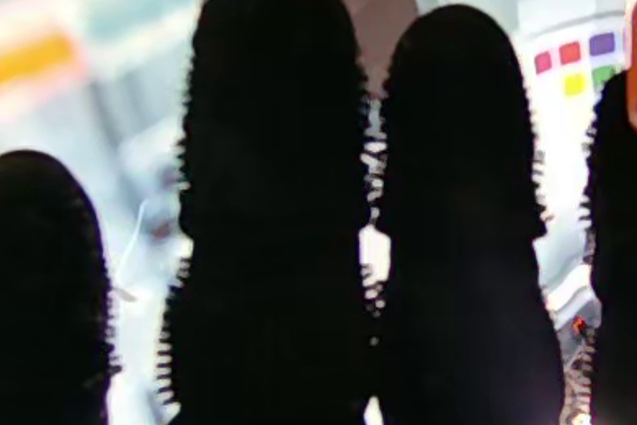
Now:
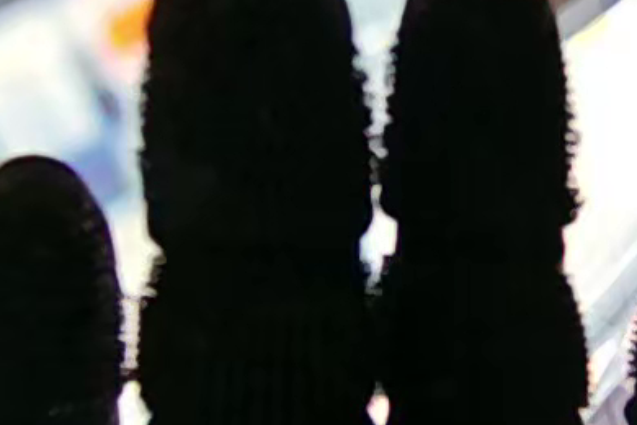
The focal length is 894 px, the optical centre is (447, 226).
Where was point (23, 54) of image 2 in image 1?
out of view
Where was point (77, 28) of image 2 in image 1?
out of view
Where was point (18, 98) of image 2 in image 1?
out of view
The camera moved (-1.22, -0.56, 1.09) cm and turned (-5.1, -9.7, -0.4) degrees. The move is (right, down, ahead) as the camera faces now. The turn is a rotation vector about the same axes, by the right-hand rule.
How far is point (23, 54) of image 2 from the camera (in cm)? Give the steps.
Same point in image 1: out of view, so can't triangulate
Depth by eye: about 55.3 cm
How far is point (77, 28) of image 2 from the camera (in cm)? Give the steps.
Same point in image 1: out of view, so can't triangulate
Depth by eye: about 57.3 cm
